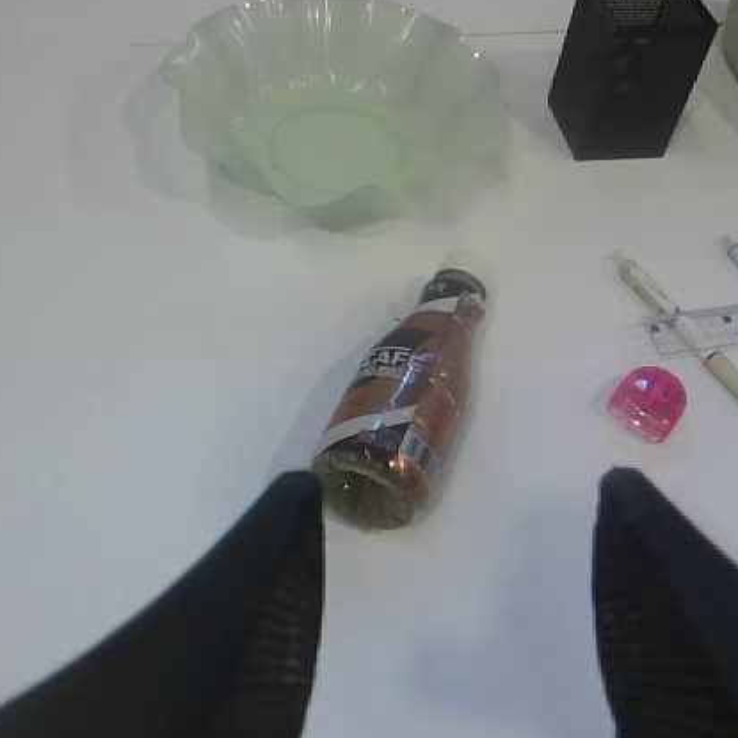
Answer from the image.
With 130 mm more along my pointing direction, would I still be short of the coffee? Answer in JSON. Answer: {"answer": true}
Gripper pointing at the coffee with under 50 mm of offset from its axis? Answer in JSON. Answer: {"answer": false}
